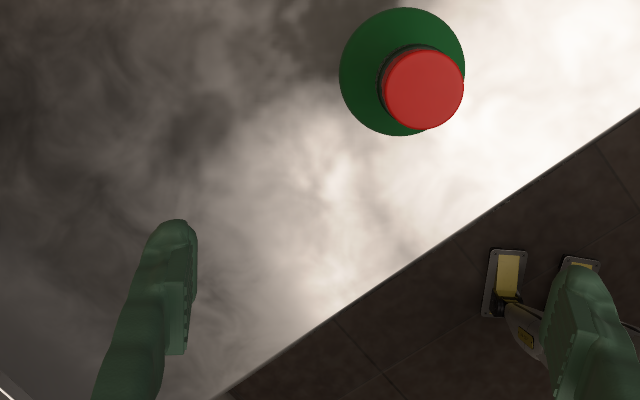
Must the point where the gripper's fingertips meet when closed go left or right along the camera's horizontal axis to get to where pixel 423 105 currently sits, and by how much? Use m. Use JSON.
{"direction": "right", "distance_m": 0.019}

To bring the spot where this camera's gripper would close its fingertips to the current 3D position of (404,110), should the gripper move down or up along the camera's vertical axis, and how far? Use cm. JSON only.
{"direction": "up", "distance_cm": 6.2}

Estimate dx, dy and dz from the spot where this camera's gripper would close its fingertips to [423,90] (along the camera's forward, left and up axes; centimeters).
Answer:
(-0.6, -1.9, 6.8)

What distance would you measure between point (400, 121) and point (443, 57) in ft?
0.09

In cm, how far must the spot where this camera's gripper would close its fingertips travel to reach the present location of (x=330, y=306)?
28.7

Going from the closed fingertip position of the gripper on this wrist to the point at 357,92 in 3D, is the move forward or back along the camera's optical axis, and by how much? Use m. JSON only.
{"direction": "forward", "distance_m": 0.068}

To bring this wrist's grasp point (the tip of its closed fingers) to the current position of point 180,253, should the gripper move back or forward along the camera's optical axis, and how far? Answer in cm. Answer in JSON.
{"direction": "back", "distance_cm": 2.1}

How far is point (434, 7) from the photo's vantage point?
362 mm

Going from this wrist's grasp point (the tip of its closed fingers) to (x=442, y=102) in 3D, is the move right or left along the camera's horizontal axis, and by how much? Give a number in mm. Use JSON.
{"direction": "right", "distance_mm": 26}

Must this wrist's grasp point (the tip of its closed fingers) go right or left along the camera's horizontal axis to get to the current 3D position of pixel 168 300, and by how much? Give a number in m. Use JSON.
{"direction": "left", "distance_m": 0.061}

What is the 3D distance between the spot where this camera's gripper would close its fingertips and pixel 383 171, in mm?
241

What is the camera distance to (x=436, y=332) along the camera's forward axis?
4.855 ft

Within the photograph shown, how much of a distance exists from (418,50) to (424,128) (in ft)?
0.09

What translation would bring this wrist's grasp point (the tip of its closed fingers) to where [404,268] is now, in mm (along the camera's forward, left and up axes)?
(260, -60, -34)

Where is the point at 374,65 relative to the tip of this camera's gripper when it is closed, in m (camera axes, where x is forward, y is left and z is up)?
(0.050, -0.008, 0.093)

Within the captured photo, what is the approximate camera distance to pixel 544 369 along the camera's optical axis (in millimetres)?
1493

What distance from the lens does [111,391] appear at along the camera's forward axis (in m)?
0.10

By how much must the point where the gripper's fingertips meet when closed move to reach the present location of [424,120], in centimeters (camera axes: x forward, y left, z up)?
(-0.3, -2.0, 5.8)

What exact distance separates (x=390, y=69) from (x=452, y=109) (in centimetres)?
2.7

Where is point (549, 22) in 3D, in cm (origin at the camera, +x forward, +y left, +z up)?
(35.9, -17.5, 13.5)
